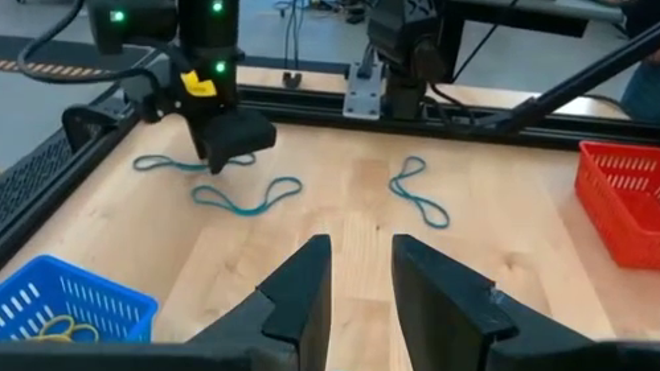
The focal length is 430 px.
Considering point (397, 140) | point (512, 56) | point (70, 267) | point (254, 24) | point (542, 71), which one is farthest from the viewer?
point (254, 24)

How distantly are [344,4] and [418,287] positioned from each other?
4044 millimetres

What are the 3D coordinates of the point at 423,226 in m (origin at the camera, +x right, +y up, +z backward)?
(0.098, -0.043, -0.448)

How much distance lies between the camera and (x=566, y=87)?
1.741ft

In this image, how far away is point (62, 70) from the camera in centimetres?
266.0

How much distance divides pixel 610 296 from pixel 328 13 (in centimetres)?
362.6

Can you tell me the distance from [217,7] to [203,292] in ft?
0.826

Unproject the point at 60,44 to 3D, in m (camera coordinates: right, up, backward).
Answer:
(-1.917, 1.006, -2.991)

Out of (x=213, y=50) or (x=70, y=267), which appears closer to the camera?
(x=70, y=267)

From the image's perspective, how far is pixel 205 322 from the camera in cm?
34.5

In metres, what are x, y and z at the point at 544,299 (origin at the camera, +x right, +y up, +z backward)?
(0.190, -0.101, -0.380)

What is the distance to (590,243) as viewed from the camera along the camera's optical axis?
43.8cm

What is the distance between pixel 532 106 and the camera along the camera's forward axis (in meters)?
0.548

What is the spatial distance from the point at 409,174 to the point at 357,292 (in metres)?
0.190

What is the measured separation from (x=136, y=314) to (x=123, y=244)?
0.429 feet

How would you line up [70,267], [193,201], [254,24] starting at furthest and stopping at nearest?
[254,24] → [193,201] → [70,267]

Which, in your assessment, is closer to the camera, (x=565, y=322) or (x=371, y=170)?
(x=565, y=322)

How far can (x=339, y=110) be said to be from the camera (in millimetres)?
600

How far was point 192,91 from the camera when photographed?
0.415m

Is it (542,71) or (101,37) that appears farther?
(542,71)

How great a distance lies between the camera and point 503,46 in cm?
316.9

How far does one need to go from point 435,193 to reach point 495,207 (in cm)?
6.6

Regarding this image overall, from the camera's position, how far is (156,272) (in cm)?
38.2
